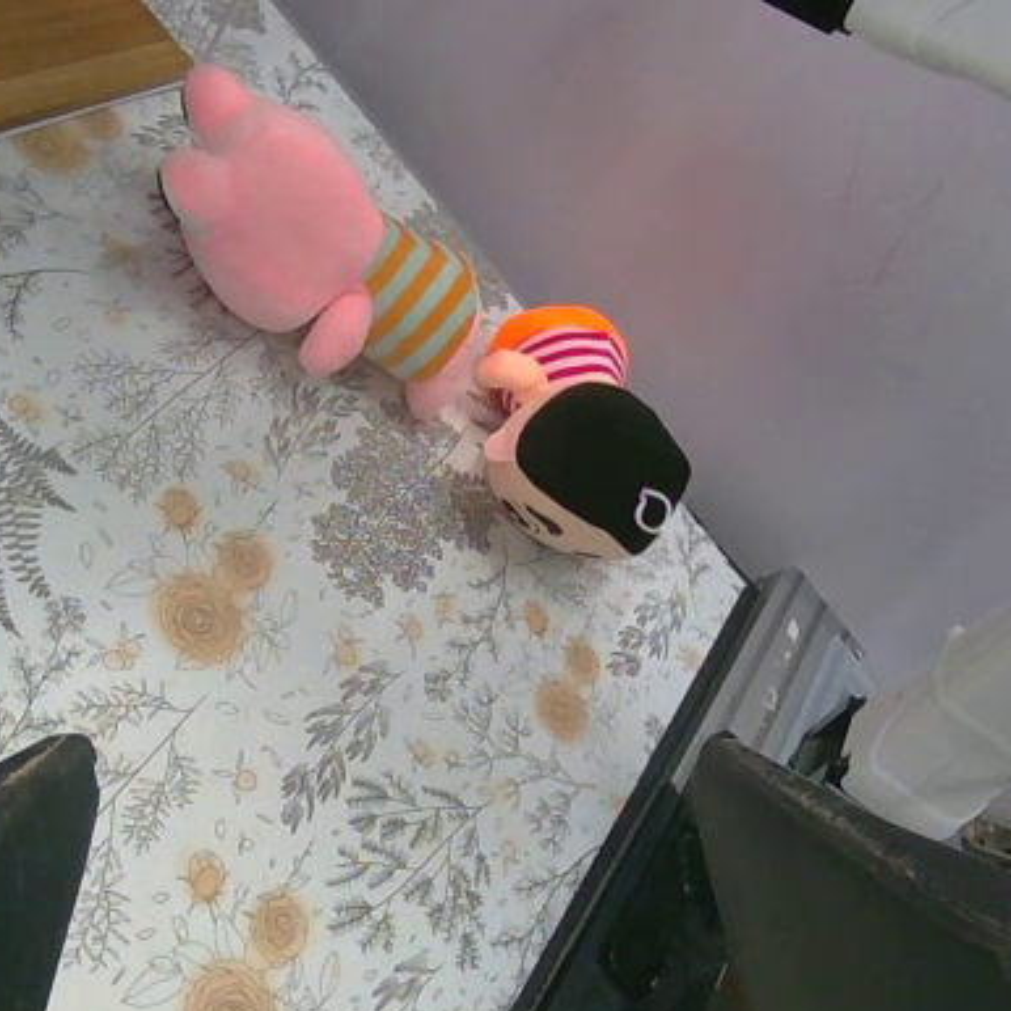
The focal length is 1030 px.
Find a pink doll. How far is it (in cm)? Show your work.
Location: (294, 242)
Edges: (194, 142), (462, 389)
Span in pixels = sqrt((462 - 194)^2 + (389 - 142)^2) = 364 px
True span ≈ 18.8 cm
Distance from the camera = focal length * true span / span in pixels = 1030 * 18.8 / 364 = 53.2 cm
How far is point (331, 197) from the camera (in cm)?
50.7
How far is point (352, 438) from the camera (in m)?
0.569
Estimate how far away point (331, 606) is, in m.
0.516
